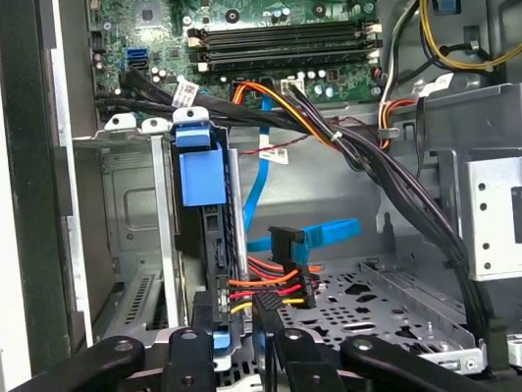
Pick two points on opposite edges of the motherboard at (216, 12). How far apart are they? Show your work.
Real size ≈ 24.4 cm
Edges: (88, 12), (376, 12)
Apparent size = 376 - 88 = 288 px
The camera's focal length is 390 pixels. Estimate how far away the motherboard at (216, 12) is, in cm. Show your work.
Depth = focal length × real size / apparent size = 390 × 24.4 / 288 = 33.0 cm
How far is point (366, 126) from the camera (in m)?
0.340
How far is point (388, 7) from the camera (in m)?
0.343
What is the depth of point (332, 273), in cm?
34.4
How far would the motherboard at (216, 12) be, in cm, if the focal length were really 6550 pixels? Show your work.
Depth = focal length × real size / apparent size = 6550 × 24.4 / 288 = 554.9 cm
